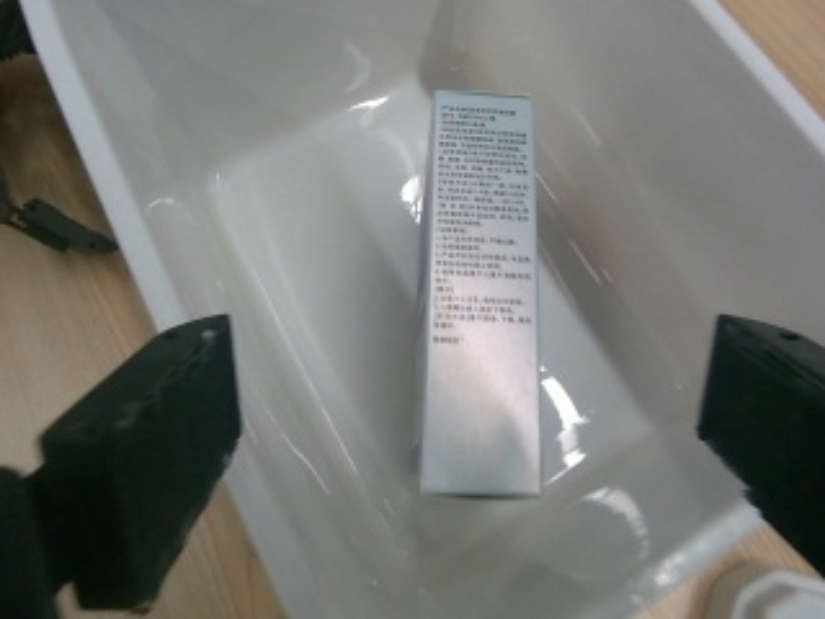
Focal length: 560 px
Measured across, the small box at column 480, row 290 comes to 3.3 centimeters.
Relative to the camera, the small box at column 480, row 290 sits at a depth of 16.7 centimeters.
